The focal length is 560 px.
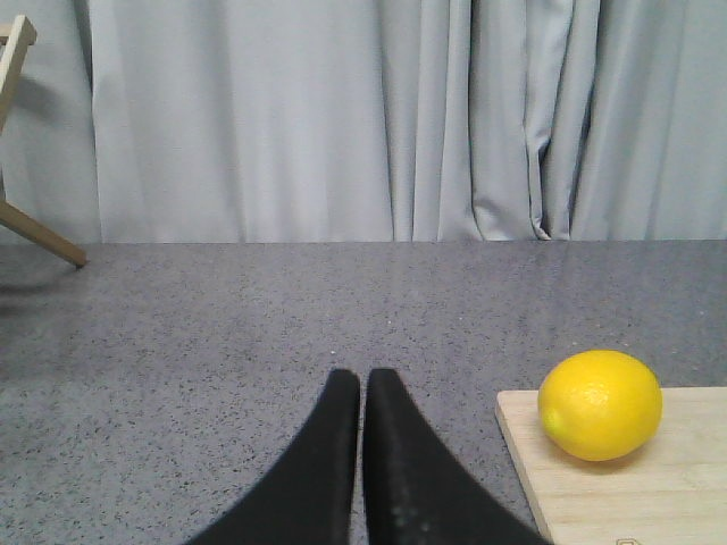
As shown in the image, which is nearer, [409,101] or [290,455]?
[290,455]

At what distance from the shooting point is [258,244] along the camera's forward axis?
2.367 ft

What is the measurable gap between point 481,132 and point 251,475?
1.561ft

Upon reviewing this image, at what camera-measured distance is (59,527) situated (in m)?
0.341

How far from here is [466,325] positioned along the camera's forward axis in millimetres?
548

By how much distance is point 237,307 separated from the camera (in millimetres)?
580

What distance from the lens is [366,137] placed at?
0.679 meters

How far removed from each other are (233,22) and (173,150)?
16.5cm

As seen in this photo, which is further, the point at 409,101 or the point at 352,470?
the point at 409,101

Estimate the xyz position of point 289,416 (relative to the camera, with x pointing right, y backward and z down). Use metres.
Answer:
(-0.057, -0.429, 0.127)

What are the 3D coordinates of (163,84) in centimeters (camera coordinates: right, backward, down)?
(-22.9, -64.3, -18.8)

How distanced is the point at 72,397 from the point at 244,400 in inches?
5.41

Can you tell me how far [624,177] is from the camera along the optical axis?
0.724 m

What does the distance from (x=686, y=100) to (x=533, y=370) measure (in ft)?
1.472

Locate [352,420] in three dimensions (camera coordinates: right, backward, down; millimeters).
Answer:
(-2, -93, 28)

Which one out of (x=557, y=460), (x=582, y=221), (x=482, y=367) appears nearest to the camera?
(x=557, y=460)

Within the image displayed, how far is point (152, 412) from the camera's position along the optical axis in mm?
435

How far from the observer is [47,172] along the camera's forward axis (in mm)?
679

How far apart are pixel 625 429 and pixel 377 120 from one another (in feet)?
1.471

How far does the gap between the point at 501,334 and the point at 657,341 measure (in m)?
0.141

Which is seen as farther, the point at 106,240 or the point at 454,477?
the point at 106,240

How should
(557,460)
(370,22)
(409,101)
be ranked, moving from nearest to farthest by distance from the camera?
(557,460)
(370,22)
(409,101)

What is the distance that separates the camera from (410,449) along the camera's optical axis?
0.081 metres
